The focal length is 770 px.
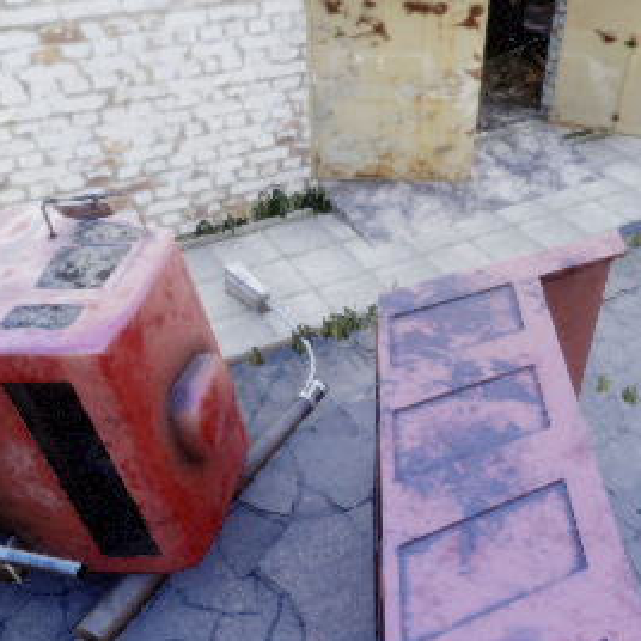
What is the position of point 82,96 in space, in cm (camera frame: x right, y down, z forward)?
(-332, -320, 1152)

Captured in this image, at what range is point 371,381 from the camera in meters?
10.4

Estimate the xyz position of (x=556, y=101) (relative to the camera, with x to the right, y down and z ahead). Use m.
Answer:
(5.02, -4.60, 15.65)

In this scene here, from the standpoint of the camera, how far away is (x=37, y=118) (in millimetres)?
11419

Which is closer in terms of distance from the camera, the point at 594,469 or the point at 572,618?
the point at 572,618

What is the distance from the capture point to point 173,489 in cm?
706

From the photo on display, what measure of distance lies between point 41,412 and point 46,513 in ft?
3.73

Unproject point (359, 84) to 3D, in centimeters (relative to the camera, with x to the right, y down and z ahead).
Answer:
(74, -398, 1300)

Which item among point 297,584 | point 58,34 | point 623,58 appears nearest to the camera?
point 297,584

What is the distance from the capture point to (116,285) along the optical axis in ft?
21.8

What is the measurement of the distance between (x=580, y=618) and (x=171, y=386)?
161 inches

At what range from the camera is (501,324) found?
6.28 metres

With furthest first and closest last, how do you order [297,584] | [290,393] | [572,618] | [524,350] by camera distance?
[290,393]
[297,584]
[524,350]
[572,618]

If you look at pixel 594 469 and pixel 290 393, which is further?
pixel 290 393

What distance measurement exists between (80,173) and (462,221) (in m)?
6.37

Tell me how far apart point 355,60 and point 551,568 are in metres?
10.2

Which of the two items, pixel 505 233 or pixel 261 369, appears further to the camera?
pixel 505 233

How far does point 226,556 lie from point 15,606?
2.05 meters

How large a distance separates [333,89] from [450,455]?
9.30 meters

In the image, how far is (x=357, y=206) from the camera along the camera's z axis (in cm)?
1371

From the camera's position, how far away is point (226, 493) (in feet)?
26.2

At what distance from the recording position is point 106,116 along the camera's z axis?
1183 centimetres

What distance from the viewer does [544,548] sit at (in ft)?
14.9
